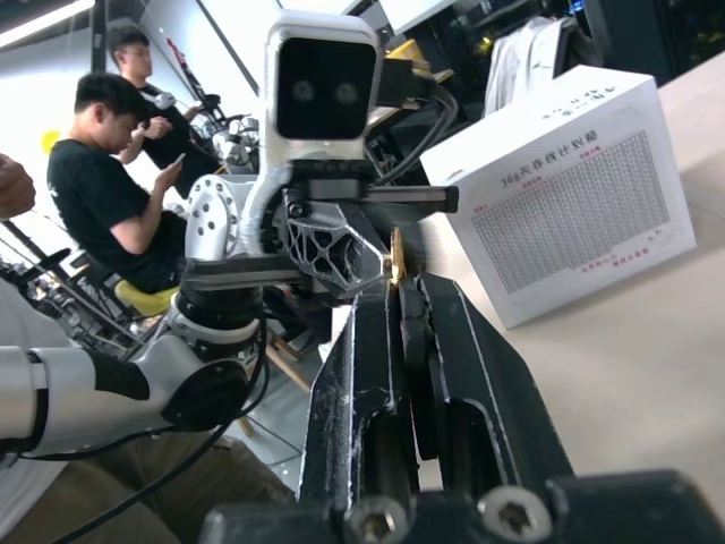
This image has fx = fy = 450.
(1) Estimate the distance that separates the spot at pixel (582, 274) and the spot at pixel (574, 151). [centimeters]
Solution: 10.9 centimeters.
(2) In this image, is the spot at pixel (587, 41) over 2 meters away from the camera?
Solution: No.
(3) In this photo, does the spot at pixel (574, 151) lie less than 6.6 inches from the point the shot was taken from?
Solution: No.
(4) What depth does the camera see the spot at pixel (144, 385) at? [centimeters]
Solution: 32.8 centimeters.
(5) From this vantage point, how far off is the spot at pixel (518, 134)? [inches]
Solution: 13.5 inches.
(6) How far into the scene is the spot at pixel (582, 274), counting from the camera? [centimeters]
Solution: 37.4 centimeters.
